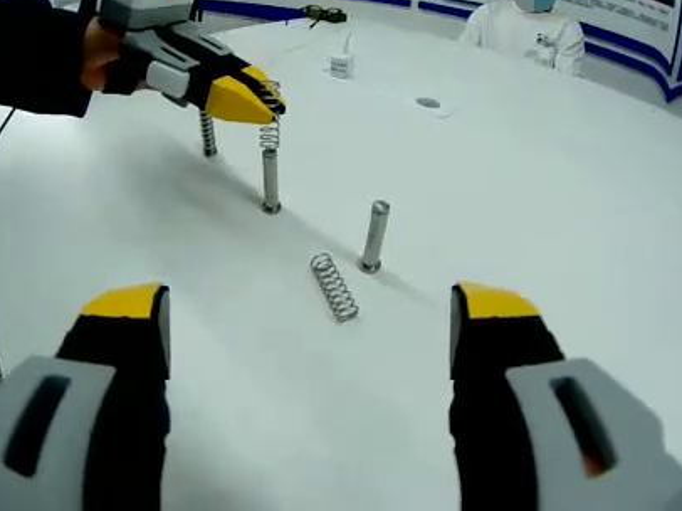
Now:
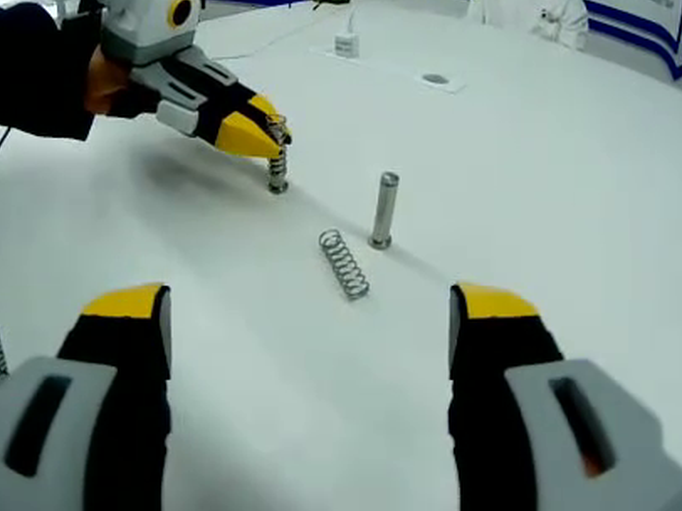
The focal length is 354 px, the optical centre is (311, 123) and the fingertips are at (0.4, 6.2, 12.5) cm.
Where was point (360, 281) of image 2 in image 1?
[350, 304]
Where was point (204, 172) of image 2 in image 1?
[197, 187]
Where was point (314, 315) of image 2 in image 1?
[304, 335]
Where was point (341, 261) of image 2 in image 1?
[332, 284]
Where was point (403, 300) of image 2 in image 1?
[393, 321]
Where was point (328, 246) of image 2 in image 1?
[319, 269]
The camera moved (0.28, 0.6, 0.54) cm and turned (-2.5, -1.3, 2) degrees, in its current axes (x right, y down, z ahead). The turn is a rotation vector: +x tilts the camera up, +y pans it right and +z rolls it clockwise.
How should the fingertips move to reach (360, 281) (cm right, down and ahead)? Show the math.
Same point in image 1: (350, 304)
Lens distortion: too large to triangulate
Estimated depth ≈ 19.5 cm
Right of the camera ≈ 2.9 cm
Down from the camera ≈ 9.5 cm
From the fingertips = (right, down, depth) - fingertips = (2.9, 9.5, 19.5) - (0.4, 6.2, 12.5) = (2.5, 3.3, 7.0) cm
Between the fingers? no
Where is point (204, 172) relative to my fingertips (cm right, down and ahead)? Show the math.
Same point in image 1: (197, 187)
Lens distortion: small
Corrected for the turn = (197, 187) rotated by (2.5, 1.3, -2) degrees = (209, 175)
Shift in x = 209 - 204 = 5 px, too small to triangulate
Estimated depth ≈ 31.4 cm
Right of the camera ≈ -9.9 cm
Down from the camera ≈ 4.5 cm
From the fingertips = (right, down, depth) - fingertips = (-9.9, 4.5, 31.4) - (0.4, 6.2, 12.5) = (-10.3, -1.7, 18.9) cm
Between the fingers? no
